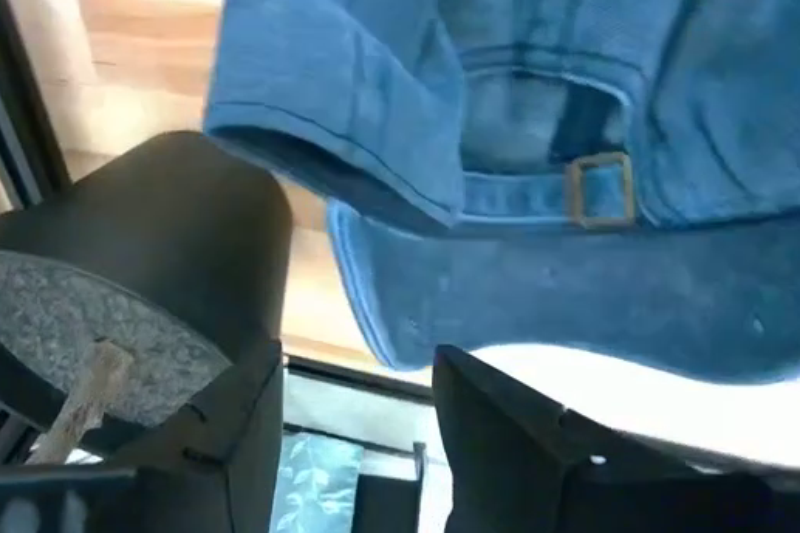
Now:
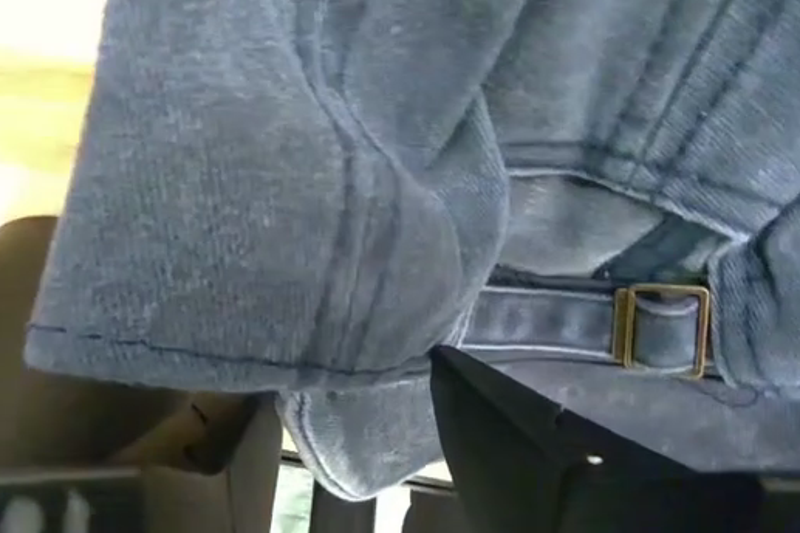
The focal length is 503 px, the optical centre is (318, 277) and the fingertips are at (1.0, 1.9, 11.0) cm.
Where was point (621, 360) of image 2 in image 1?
[577, 220]
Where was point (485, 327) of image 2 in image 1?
[474, 204]
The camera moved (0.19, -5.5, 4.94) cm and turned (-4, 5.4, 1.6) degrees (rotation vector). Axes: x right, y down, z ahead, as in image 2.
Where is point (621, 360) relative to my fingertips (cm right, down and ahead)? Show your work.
Match in image 1: (577, 220)
Lens distortion: small
Corrected for the turn = (577, 220) rotated by (4, -5.4, -1.6) degrees = (520, 181)
Disparity in y = 181 - 360 = -179 px
Pixels from centre = 181 - 277 = -96 px
Depth = (focal length × move down - pixels from centre × move ahead) / disparity = (503 × (-5.5) - (-96) × 4.94) / (-179) = (-2766.5 - (-474.24)) / (-179) = -2292.26 / (-179) = 12.8 cm
Right of the camera = (x - centre x) × depth / focal length = (621 - 318) × 12.8 / 503 = 7.7 cm
Down from the camera = (y - centre y) × depth / focal length = (360 - 277) × 12.8 / 503 = 2.1 cm
From the fingertips = (right, down, depth) - fingertips = (7.7, 2.1, 12.8) - (1.0, 1.9, 11.0) = (6.7, 0.2, 1.8) cm
Between the fingers? no
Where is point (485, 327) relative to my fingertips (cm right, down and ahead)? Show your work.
Match in image 1: (474, 204)
Lens distortion: small
Corrected for the turn = (474, 204) rotated by (4, -5.4, -1.6) degrees = (422, 166)
Disparity in y = 166 - 327 = -161 px
Pixels from centre = 166 - 277 = -111 px
Depth = (focal length × move down - pixels from centre × move ahead) / disparity = (503 × (-5.5) - (-111) × 4.94) / (-161) = (-2766.5 - (-548.34)) / (-161) = -2218.16 / (-161) = 13.8 cm
Right of the camera = (x - centre x) × depth / focal length = (485 - 318) × 13.8 / 503 = 4.6 cm
Down from the camera = (y - centre y) × depth / focal length = (327 - 277) × 13.8 / 503 = 1.4 cm
From the fingertips = (right, down, depth) - fingertips = (4.6, 1.4, 13.8) - (1.0, 1.9, 11.0) = (3.6, -0.5, 2.8) cm
Between the fingers? no
